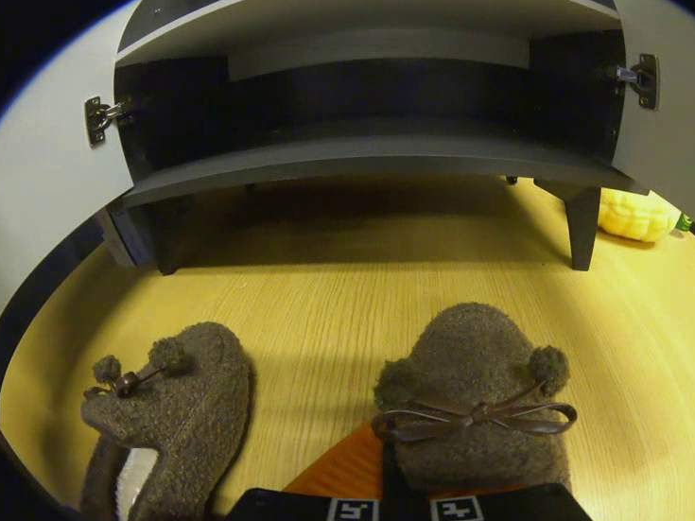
Where along the depth axis is the open shoe cabinet at pixel (360, 165), counting from the camera? In centimeters, please. Roughly is fine. Answer in JSON.
Answer:
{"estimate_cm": 20}
Determine whether the spot at pixel (374, 380) is positioned farther from the camera than the spot at pixel (343, 189). Answer in JSON.
Answer:
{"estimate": false}
From this vantage point, how far off is the spot at pixel (442, 284)? In centimeters, please. Roughly is fine. Answer in JSON.
Answer:
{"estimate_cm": 26}
Next: the spot at pixel (449, 187) or the spot at pixel (163, 319), which is closer to the camera? Answer in JSON.
Answer:
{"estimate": "spot at pixel (163, 319)"}
